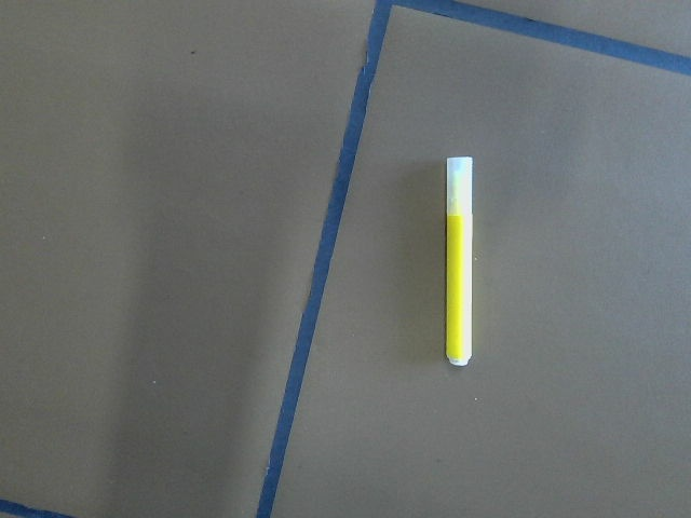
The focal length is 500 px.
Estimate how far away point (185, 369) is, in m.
0.340
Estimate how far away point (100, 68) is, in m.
0.317
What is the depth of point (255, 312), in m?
0.333
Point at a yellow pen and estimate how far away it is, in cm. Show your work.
Location: (459, 263)
Edges: (458, 158), (458, 365)
Span in pixels = 365 - 158 = 207 px
Physical span ~ 13.3 cm
Distance from the camera = focal length * physical span / span in pixels = 500 * 13.3 / 207 = 32.1 cm
